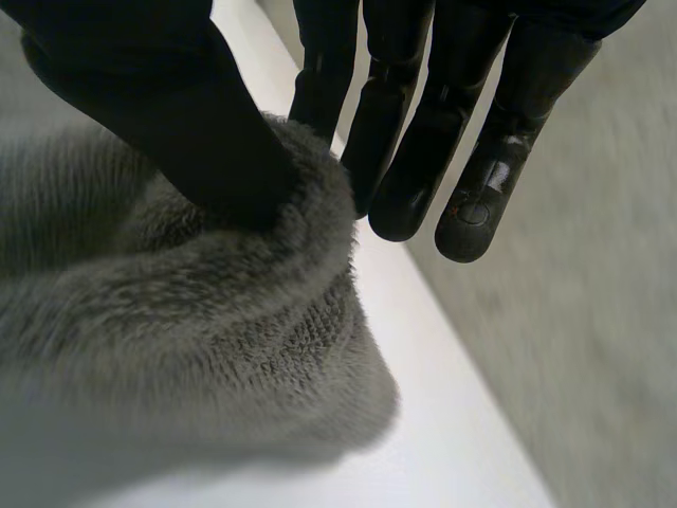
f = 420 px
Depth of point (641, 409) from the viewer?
51.6 cm
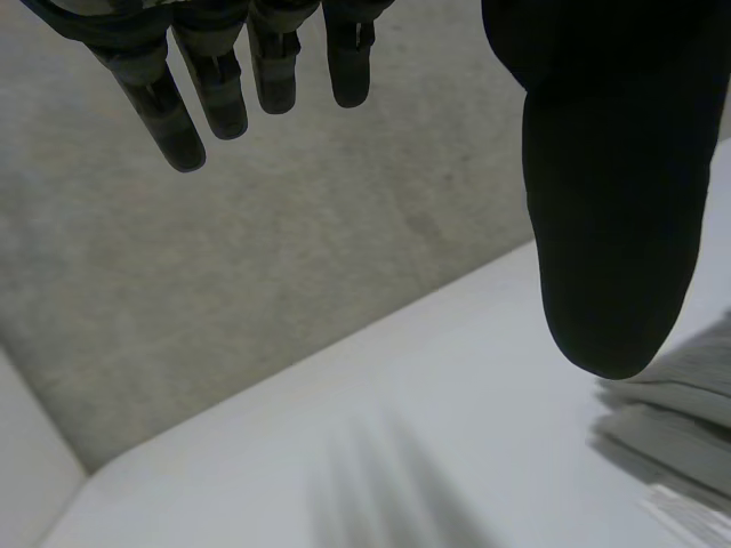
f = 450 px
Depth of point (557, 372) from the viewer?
35.8 cm
